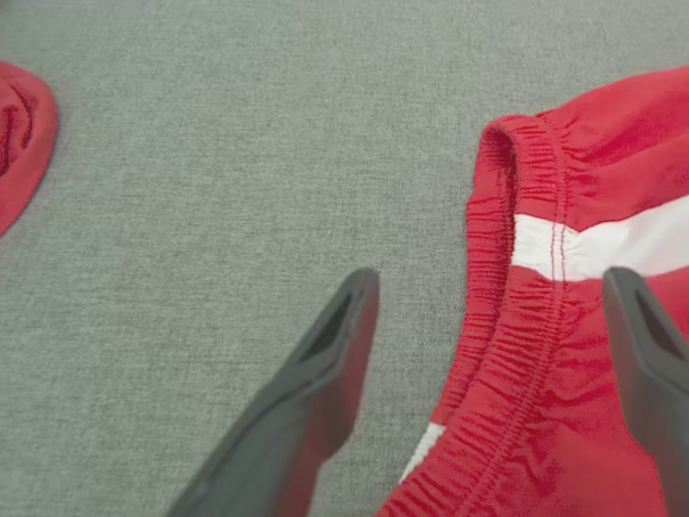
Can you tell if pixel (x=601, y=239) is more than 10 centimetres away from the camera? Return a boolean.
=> true
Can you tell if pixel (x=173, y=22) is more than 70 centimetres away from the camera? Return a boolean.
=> false
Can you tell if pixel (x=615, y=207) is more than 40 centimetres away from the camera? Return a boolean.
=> false
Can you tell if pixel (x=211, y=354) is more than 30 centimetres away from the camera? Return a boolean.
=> false
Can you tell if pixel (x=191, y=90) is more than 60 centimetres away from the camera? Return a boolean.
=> false
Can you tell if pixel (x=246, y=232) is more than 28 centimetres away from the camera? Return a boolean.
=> false
